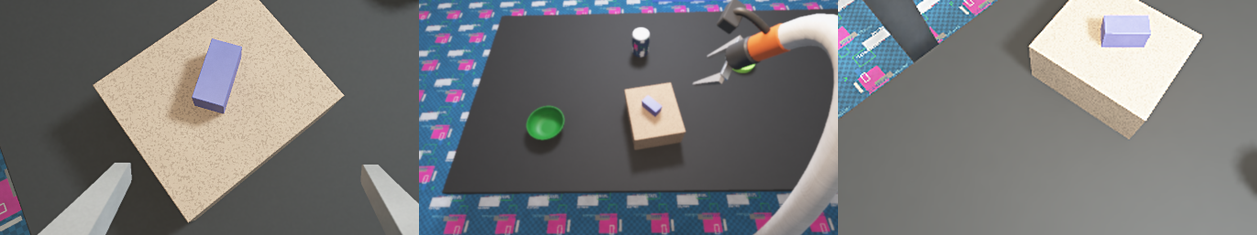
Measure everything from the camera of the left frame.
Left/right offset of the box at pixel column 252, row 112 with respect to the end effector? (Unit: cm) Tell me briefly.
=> Best guess: 0.7cm to the right.
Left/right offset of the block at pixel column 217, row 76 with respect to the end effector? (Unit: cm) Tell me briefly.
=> Best guess: 2.8cm to the left.
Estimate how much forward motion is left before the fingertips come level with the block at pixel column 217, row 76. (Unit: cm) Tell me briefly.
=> Around 24.5cm to go.
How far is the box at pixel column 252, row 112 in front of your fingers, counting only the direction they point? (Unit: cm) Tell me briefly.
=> 25.9cm along the approach axis.
